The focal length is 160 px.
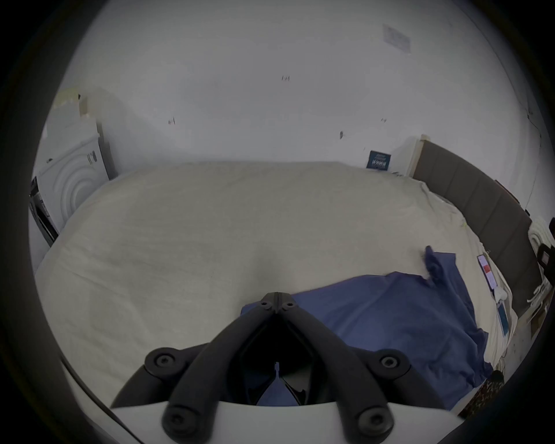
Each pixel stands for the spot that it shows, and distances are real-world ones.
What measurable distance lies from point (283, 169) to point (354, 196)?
1.112 feet

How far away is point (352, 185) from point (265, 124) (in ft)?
1.781

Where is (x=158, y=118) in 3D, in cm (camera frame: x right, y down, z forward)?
(-70.4, -61.8, 66.7)

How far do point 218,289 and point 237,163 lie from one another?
0.678 meters

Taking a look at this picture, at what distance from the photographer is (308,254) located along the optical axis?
341mm

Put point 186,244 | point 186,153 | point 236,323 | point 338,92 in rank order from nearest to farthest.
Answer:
point 236,323 < point 186,244 < point 338,92 < point 186,153

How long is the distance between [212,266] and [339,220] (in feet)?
1.132

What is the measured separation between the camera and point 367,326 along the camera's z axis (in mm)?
216

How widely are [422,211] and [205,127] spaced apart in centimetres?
113.8

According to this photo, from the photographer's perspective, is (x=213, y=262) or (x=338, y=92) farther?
(x=338, y=92)

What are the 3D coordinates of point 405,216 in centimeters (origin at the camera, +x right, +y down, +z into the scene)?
(46.3, -2.1, 48.0)

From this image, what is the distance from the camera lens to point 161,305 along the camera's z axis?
0.722 ft

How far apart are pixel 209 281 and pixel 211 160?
810 mm

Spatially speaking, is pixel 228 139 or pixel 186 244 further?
pixel 228 139

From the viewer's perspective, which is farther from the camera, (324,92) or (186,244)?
(324,92)

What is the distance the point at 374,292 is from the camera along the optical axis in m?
0.263

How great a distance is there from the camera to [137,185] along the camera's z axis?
576mm

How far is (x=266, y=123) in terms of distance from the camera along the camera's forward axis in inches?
30.28

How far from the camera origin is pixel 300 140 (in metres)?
0.833

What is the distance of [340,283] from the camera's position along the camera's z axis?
0.285m

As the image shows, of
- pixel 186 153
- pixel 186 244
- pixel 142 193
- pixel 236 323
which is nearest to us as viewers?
pixel 236 323

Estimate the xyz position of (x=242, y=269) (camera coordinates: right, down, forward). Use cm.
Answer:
(-6.7, 9.1, 30.3)

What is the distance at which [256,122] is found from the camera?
2.501 ft
